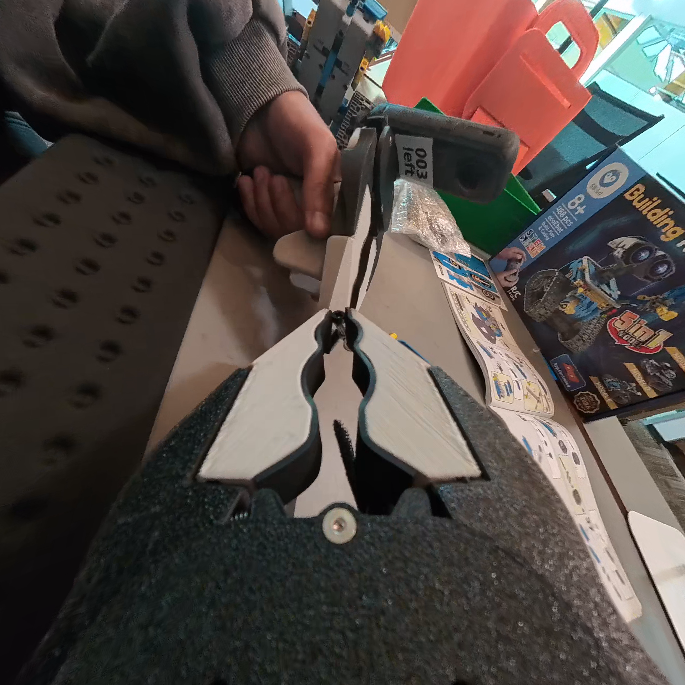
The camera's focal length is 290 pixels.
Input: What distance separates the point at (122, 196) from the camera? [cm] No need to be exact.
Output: 18 cm.
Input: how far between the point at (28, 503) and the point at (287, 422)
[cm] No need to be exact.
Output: 10 cm.
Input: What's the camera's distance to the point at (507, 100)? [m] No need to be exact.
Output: 0.55 m.
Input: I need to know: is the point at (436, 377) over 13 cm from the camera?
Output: Nope.
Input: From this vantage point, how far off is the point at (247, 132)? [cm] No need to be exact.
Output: 21 cm.
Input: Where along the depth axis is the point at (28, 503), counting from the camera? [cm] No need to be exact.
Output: 10 cm.
